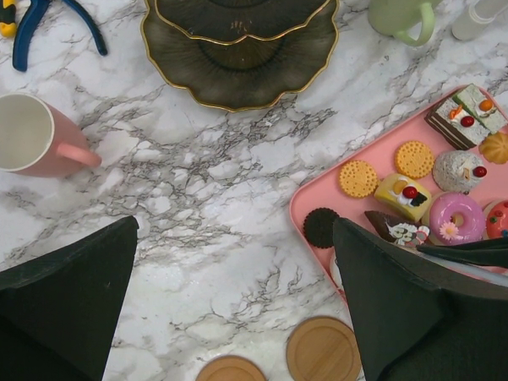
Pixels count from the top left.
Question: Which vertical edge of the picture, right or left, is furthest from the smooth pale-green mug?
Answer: Left.

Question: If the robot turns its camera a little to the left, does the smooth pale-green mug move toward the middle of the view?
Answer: No.

